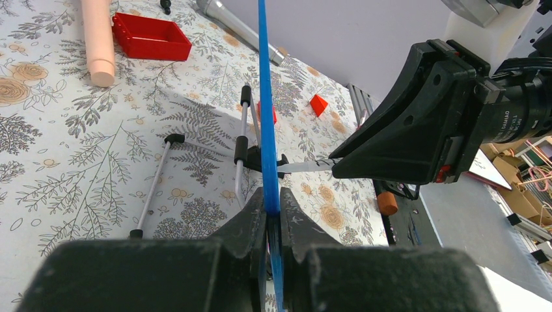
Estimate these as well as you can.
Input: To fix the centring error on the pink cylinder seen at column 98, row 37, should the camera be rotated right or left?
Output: left
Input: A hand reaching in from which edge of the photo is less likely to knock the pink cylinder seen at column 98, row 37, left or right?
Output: right
